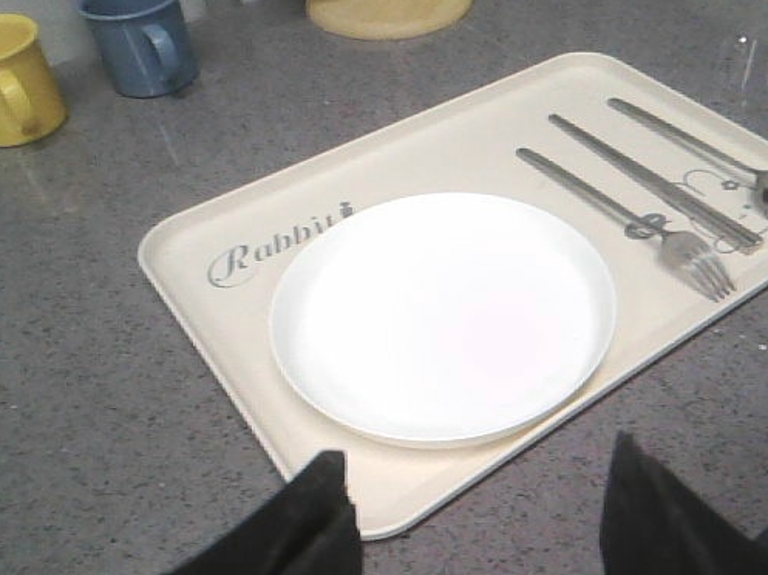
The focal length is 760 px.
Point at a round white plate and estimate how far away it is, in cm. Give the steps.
Location: (444, 317)
Opposite edges: (271, 319), (614, 319)
Span in the image = 614 - 271 = 343 px
Physical span ~ 18.0 cm
Depth = focal length * physical span / span in the image = 760 * 18.0 / 343 = 39.9 cm
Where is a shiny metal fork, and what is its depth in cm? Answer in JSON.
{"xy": [688, 255], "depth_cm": 44.4}
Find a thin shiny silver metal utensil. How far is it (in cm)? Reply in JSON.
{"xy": [725, 226], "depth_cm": 45.9}
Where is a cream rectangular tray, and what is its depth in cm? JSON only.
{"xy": [214, 260], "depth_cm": 45.6}
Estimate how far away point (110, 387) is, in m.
0.395
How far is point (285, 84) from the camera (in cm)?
59.8
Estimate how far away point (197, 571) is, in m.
0.080
